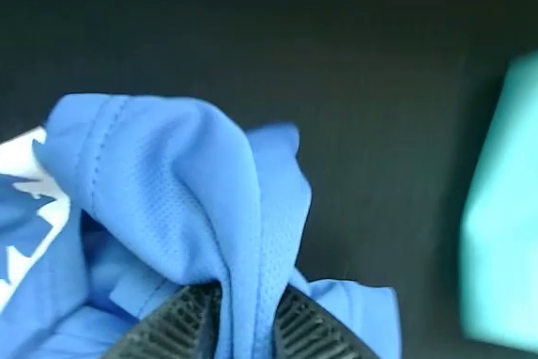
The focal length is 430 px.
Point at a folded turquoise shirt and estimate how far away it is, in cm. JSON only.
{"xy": [518, 222], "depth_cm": 19.7}
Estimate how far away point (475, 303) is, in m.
0.194
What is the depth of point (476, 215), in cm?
20.2
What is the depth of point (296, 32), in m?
0.225
